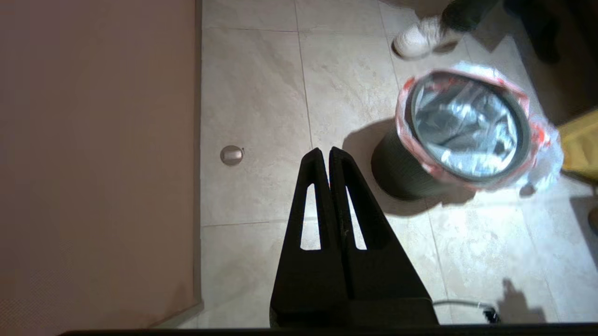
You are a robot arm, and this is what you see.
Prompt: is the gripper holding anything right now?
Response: No, its fingers are empty.

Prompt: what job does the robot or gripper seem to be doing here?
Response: Probably changing or fitting a bin liner.

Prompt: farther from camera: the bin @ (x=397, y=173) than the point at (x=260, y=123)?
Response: no

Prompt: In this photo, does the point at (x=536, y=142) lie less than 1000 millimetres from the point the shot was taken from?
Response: yes

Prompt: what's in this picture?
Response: A black two-fingered gripper over a pale tiled floor, with a dark round bin lined with a clear plastic bag, a small round metallic object on the floor, a large brownish panel on the left and someone's feet at the top right.

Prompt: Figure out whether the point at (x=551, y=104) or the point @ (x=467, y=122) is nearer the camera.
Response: the point @ (x=467, y=122)

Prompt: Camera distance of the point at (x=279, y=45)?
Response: 963 millimetres

